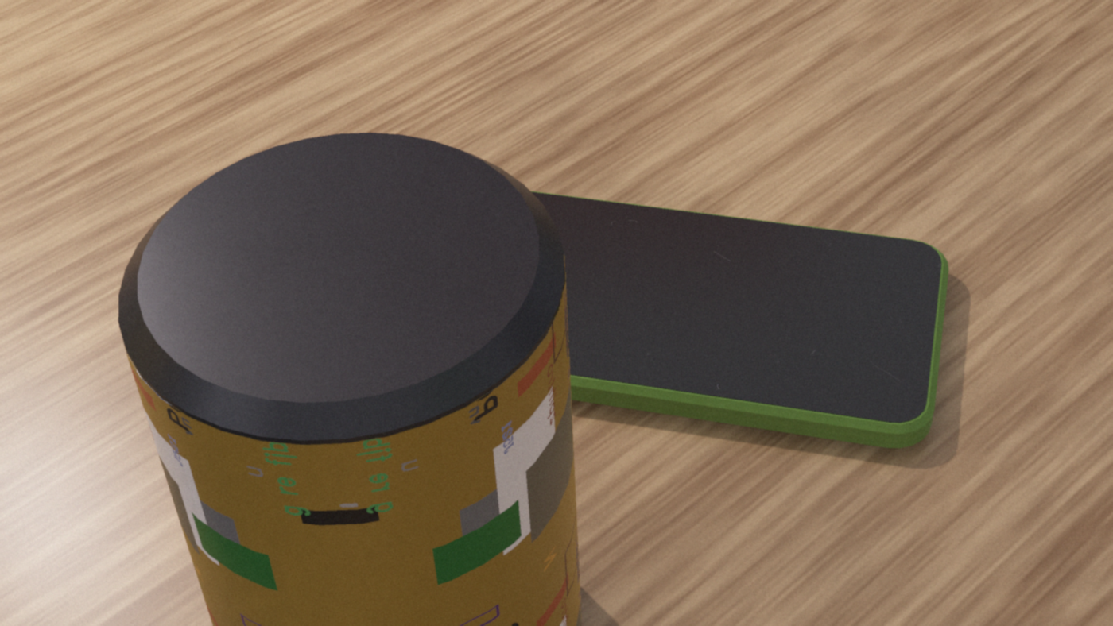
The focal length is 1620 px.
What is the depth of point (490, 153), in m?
0.46
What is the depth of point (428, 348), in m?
0.25
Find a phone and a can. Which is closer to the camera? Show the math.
Phone: at (752, 320), depth ≈ 39.6 cm
Can: at (362, 388), depth ≈ 24.4 cm
Comparison: 24.4 < 39.6
Answer: can
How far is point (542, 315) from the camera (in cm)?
25.8
